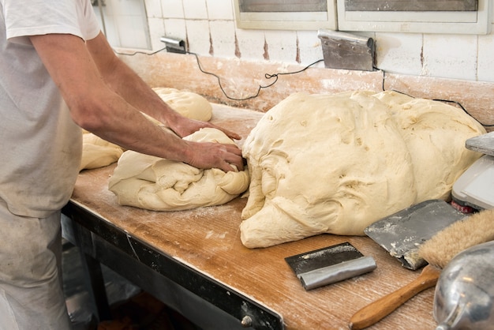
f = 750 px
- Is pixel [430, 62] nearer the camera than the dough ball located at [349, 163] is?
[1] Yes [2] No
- [2]
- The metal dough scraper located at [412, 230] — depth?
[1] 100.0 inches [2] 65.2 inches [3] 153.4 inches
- [2]
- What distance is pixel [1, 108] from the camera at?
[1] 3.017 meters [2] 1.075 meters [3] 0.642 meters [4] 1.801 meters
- [4]
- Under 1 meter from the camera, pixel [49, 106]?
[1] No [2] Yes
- [1]
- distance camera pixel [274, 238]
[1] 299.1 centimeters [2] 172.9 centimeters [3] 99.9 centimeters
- [2]
